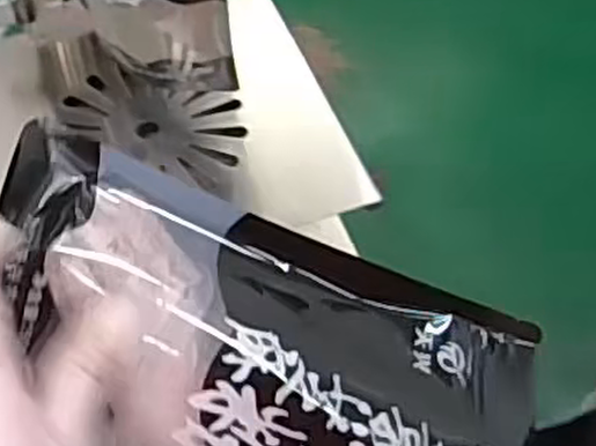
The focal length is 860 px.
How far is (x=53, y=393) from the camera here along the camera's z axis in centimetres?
28.3

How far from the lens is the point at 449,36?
3.996 feet

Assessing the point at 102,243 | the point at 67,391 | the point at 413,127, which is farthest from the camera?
the point at 413,127

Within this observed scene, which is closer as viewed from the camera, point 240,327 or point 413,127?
point 240,327

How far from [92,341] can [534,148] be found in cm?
90.2

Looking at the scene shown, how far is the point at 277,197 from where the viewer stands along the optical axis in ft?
2.241

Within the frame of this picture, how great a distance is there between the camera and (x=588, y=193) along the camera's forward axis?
1.037 metres

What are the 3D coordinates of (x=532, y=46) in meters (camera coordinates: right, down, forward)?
(0.290, -0.222, 1.116)

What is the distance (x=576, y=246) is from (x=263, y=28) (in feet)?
1.644

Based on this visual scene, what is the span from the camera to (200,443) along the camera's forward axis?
1.171 feet

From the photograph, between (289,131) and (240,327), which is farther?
(289,131)

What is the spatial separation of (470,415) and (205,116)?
40.0 cm

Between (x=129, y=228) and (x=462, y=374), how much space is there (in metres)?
0.161

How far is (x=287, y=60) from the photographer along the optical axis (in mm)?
735

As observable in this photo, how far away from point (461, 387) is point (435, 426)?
0.85 inches

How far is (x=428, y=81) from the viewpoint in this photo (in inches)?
49.15

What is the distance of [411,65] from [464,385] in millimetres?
927

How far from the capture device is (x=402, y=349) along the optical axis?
39.4 centimetres

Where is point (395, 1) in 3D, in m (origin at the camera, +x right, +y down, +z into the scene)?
(0.140, -0.326, 1.276)

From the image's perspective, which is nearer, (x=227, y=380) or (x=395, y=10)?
(x=227, y=380)

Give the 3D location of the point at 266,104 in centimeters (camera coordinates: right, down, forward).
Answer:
(-2.7, -9.9, 71.3)

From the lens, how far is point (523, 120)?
112.7 centimetres

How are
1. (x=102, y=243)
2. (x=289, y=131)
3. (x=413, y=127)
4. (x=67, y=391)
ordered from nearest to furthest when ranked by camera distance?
(x=67, y=391), (x=102, y=243), (x=289, y=131), (x=413, y=127)
